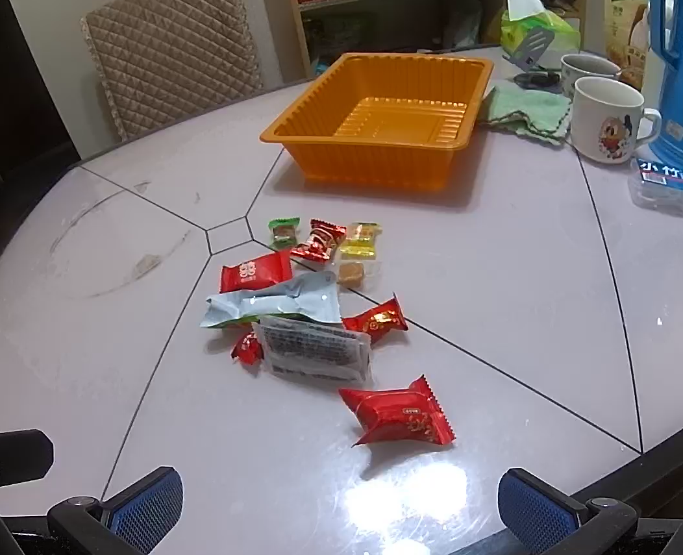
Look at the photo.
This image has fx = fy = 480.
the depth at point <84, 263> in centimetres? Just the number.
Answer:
51.2
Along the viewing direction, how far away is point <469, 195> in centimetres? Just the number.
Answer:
48.7
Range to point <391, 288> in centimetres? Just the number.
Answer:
40.7
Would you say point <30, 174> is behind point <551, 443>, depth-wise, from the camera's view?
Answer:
Yes
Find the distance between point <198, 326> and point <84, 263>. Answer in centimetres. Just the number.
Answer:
21.2
